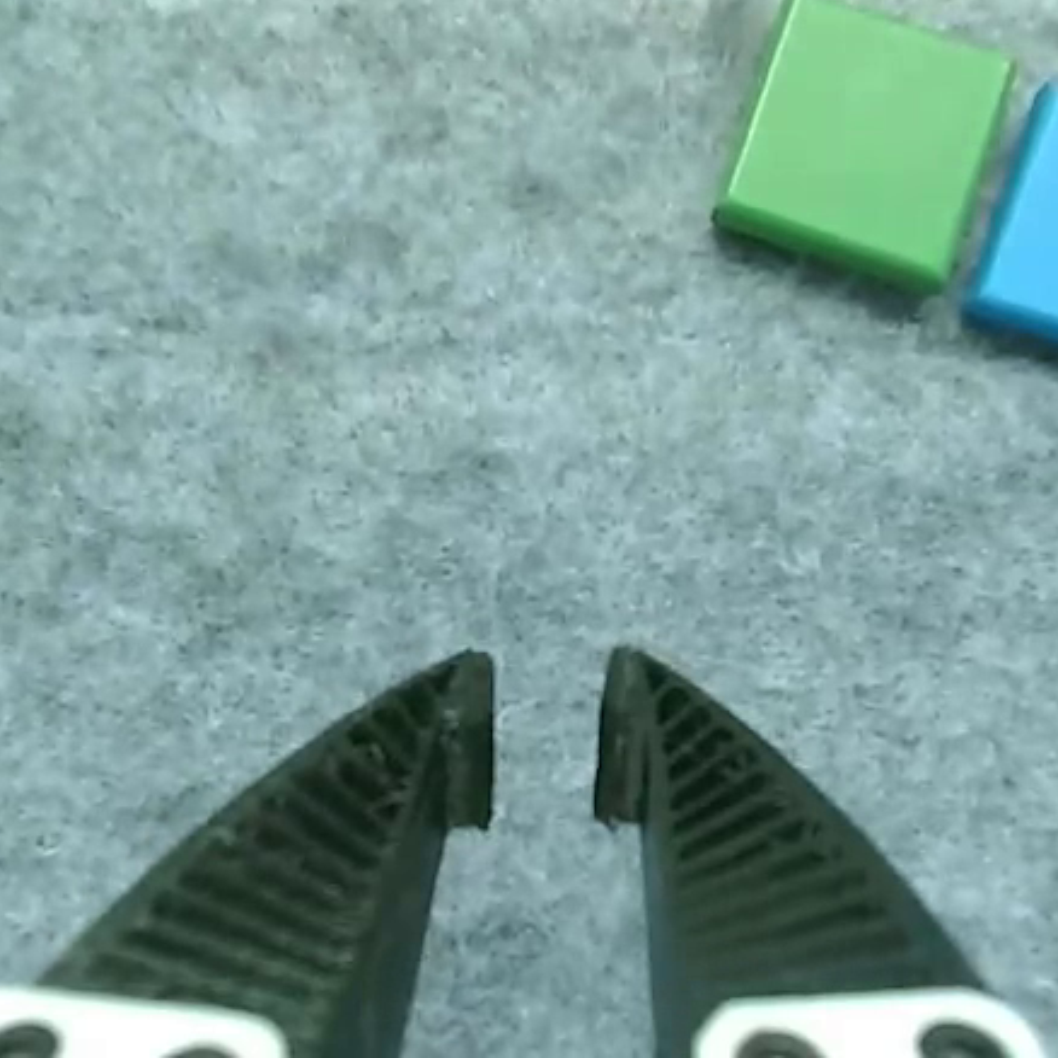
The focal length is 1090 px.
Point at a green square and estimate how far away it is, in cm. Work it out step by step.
Location: (878, 114)
Endpoints: (828, 257), (904, 25)
Size in the image = √((904 - 828)² + (257 - 25)²) = 244 px
True size ≈ 3.7 cm
Distance from the camera = focal length · true size / size in the image = 1090 · 3.7 / 244 = 16.5 cm
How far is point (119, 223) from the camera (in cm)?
16.8
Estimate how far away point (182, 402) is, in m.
0.17
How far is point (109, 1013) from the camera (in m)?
0.07
